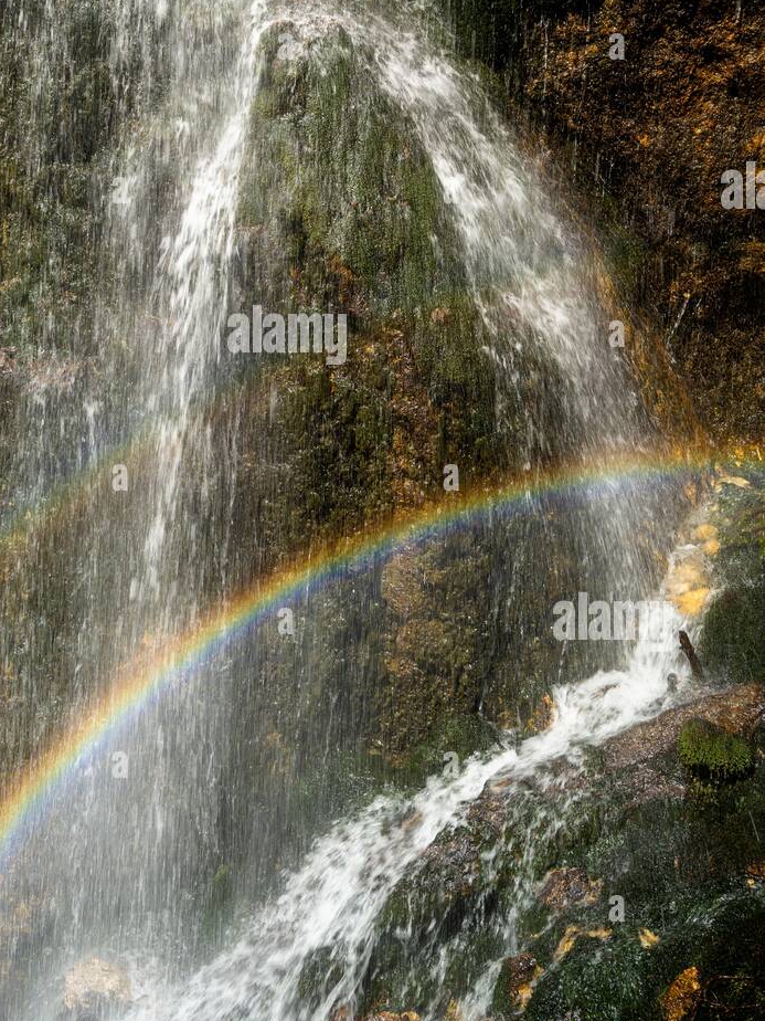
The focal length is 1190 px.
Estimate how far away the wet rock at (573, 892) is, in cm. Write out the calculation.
Edges: (538, 889), (601, 889)
Real size ≈ 26.6 cm
Apparent size = 601 − 538 = 63 px
Distance = focal length × real size ÷ apparent size = 1190 × 26.6 ÷ 63 = 502.4 cm
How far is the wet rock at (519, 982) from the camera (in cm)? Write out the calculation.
Edges: (532, 955), (505, 1007)
Real size ≈ 23.3 cm
Apparent size = √((532 − 505)² + (1007 − 955)²) = 59 px
Distance = focal length × real size ÷ apparent size = 1190 × 23.3 ÷ 59 = 469.9 cm
